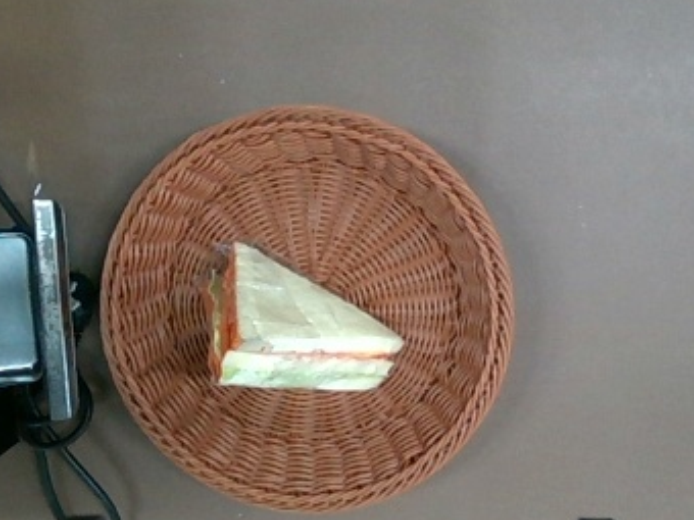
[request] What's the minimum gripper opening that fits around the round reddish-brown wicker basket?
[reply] 29.1 cm
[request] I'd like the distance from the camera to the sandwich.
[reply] 51.5 cm
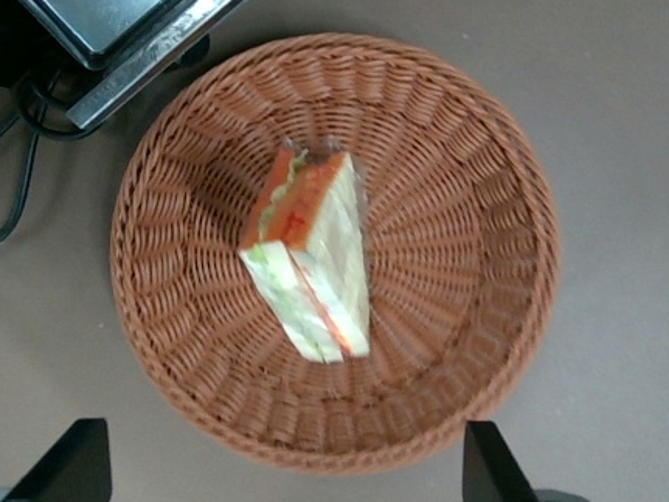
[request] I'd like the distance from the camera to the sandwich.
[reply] 31.8 cm
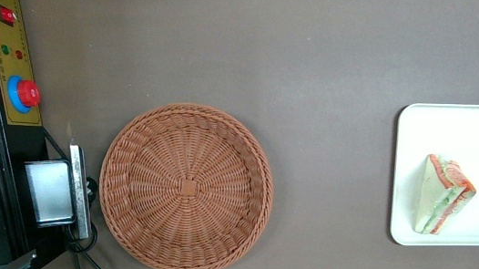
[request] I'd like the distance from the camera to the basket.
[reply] 63.2 cm
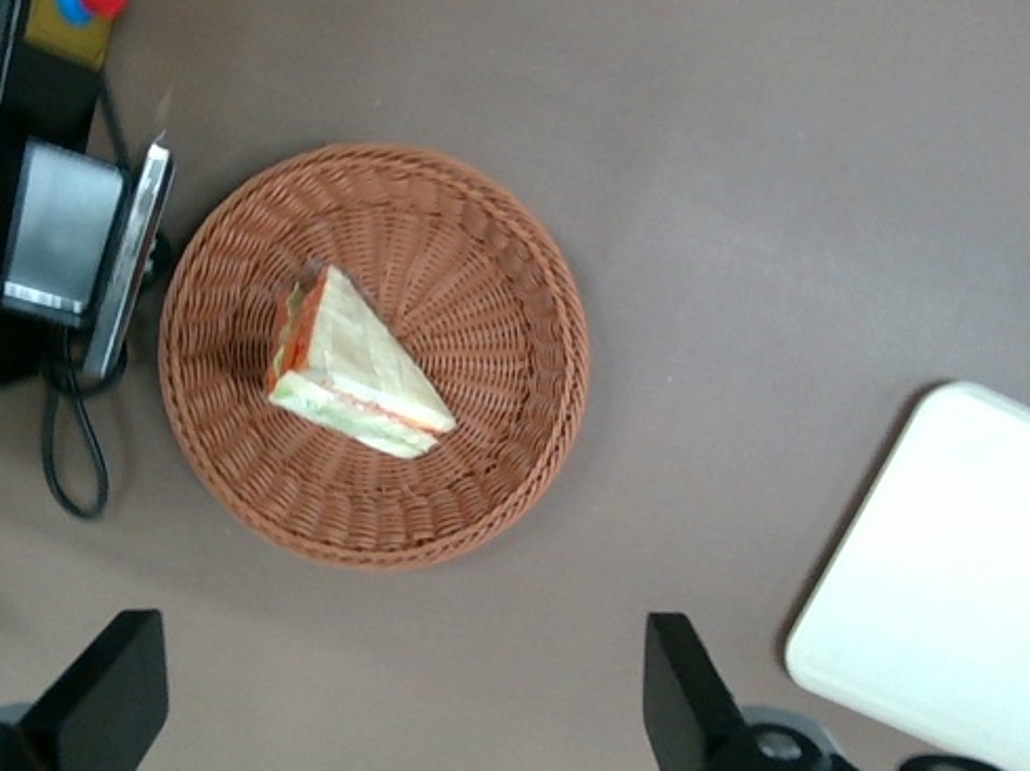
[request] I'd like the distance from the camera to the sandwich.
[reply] 49.9 cm
